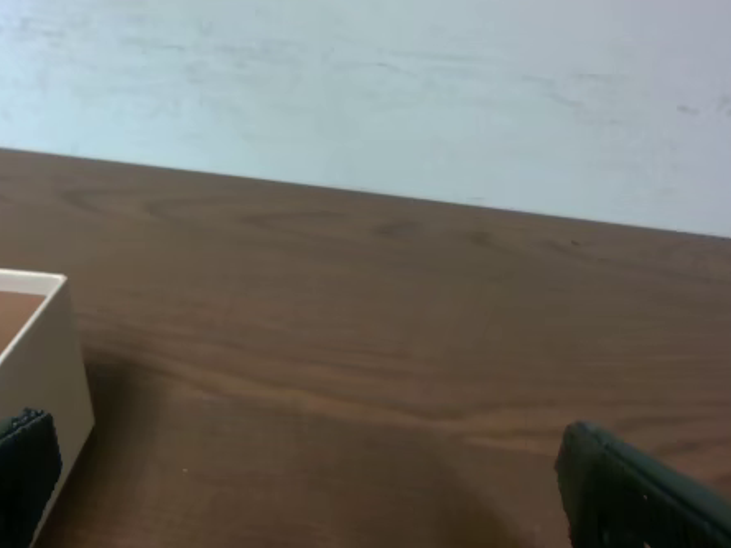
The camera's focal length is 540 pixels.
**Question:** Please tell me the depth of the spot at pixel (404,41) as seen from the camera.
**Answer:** Approximately 51.5 centimeters

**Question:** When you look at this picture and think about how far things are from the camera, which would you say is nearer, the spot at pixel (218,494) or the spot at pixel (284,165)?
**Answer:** The spot at pixel (218,494)

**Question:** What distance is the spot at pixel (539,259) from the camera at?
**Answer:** Approximately 52.2 centimeters

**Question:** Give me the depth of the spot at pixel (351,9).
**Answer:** Approximately 50.1 centimeters

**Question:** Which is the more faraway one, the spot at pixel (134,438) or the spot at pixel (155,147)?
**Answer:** The spot at pixel (155,147)

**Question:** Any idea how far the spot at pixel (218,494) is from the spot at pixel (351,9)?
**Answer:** Approximately 43.7 centimeters

